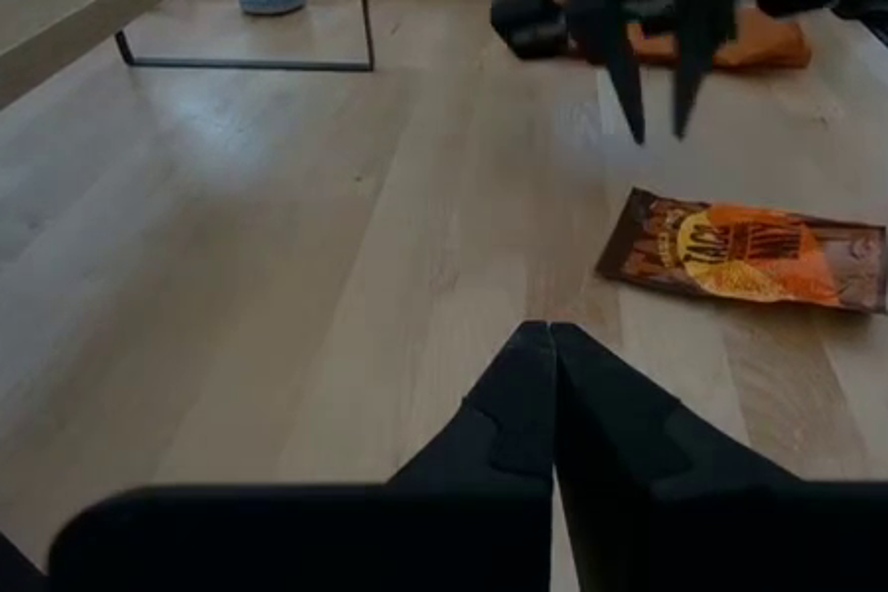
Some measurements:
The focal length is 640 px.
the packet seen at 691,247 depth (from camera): 31.5 cm
